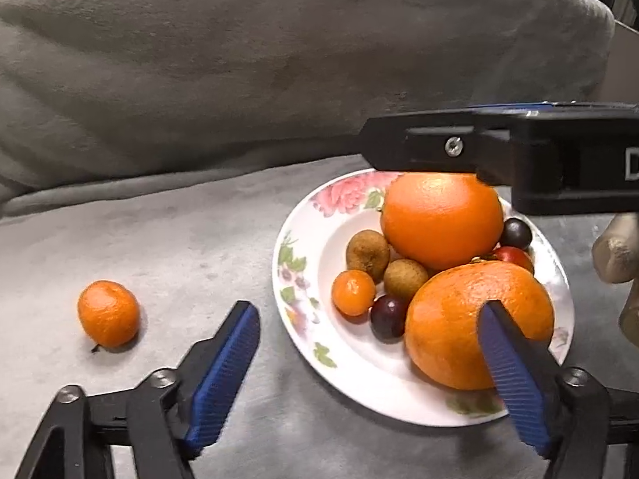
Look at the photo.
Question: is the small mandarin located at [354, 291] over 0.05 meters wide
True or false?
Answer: false

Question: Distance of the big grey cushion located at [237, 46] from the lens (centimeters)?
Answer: I'd estimate 20.3 centimeters.

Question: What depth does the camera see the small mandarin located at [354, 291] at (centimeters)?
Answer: It's 18.5 centimeters away.

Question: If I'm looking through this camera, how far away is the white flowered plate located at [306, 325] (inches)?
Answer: About 6.4 inches from the camera.

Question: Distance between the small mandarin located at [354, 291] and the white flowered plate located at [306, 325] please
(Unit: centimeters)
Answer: Roughly 3.4 centimeters in a straight line.

